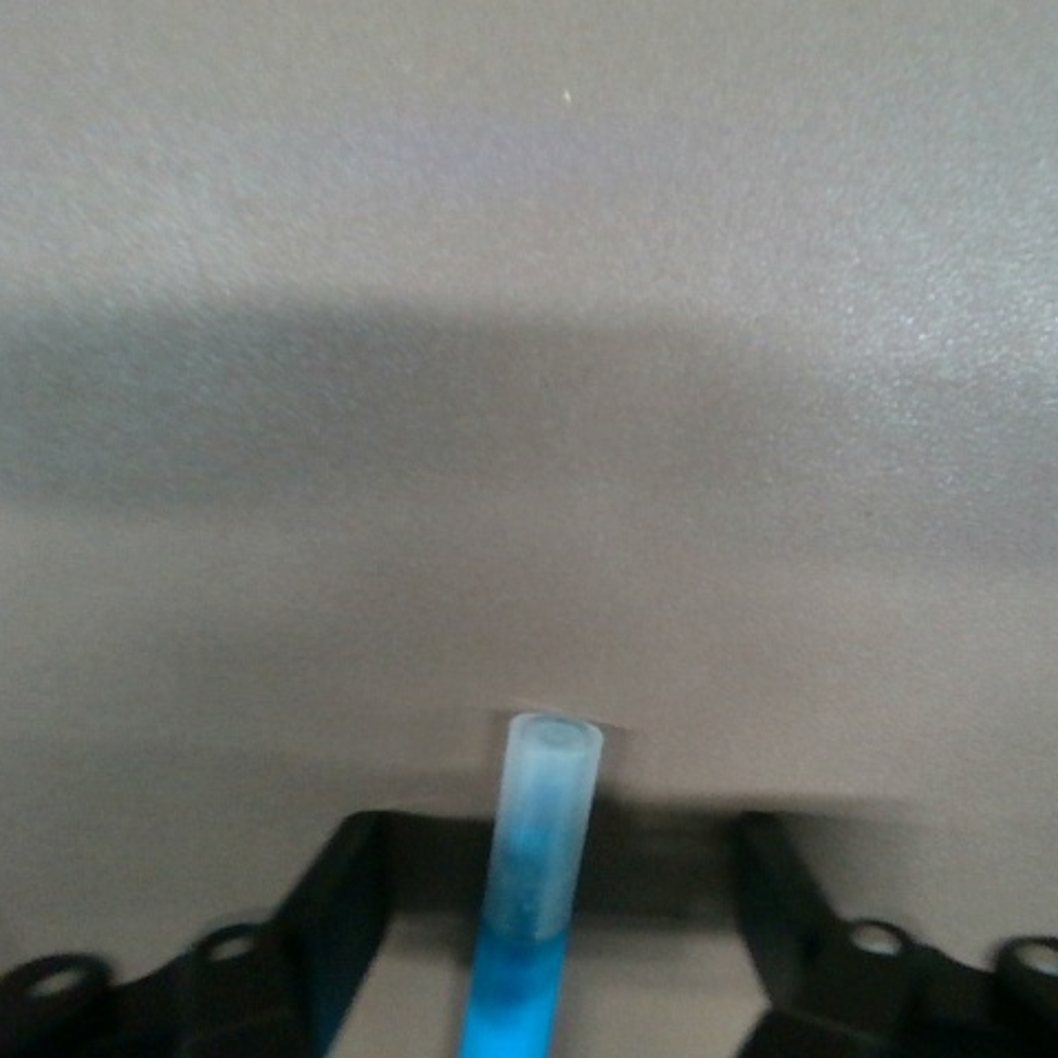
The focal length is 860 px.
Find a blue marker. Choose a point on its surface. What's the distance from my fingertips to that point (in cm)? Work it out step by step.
Where the fingertips would meet: pixel (564, 843), depth ~ 16.4 cm
Blue marker: pixel (538, 860), depth ~ 14.0 cm
Ahead = object depth - fingertip depth = 14.0 - 16.4 = -2.4 cm
Right of the fingertips ~ -0.3 cm
Down from the fingertips ~ -0.6 cm
Total distance = sqrt(ahead**2 + right**2 + down**2) = sqrt((-2.4)**2 + (-0.3)**2 + (-0.6)**2) = 2.5 cm
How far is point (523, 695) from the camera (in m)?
0.144
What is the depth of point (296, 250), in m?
0.130
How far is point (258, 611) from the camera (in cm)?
14.2
